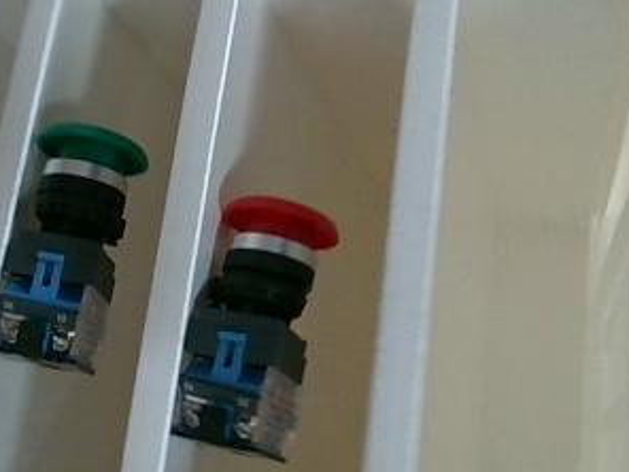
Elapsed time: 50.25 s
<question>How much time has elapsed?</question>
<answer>50.25 s</answer>
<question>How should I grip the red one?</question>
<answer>By its sides, without pressing the top.</answer>
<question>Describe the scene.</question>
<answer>Two push-button switches with mushroom-shaped heads, one green and one red, sit in separate compartments divided by pale strips. Each has a silver collar, a black body and blue parts near its base. The compartment on the right looks empty.</answer>
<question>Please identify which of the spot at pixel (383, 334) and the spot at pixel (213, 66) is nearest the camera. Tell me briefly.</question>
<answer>The spot at pixel (383, 334) is closest.</answer>
